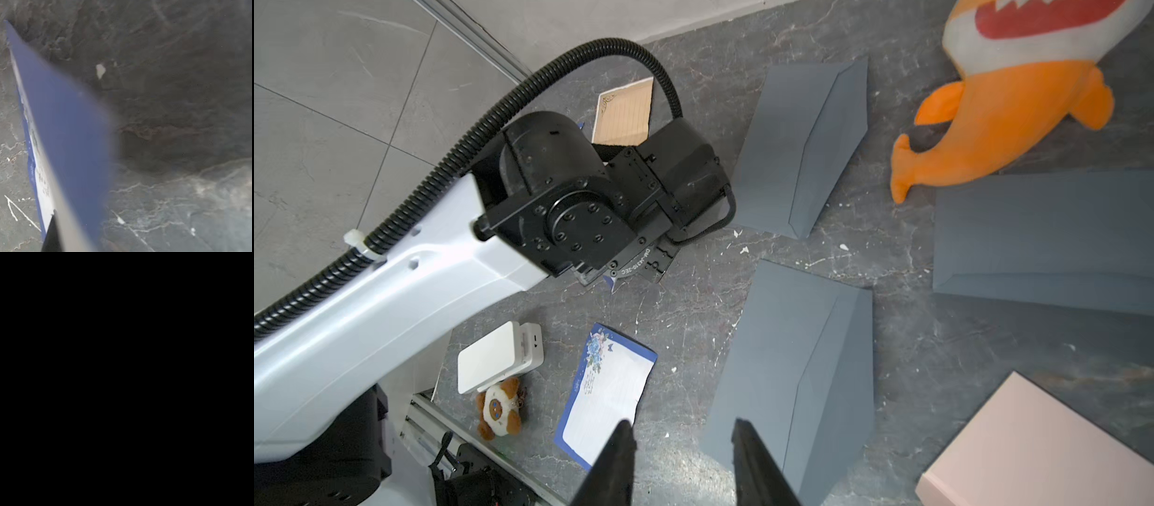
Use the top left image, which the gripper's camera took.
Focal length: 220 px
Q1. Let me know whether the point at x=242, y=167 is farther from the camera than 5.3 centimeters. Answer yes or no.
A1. yes

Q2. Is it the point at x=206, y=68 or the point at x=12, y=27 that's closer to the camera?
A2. point at x=206, y=68

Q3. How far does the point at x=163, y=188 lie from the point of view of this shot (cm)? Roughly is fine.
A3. 11

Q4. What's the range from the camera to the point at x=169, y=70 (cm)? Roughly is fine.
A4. 9

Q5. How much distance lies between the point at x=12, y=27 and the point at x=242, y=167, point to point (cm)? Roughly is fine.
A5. 12

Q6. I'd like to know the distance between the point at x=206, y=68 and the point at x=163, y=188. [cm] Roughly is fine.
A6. 5

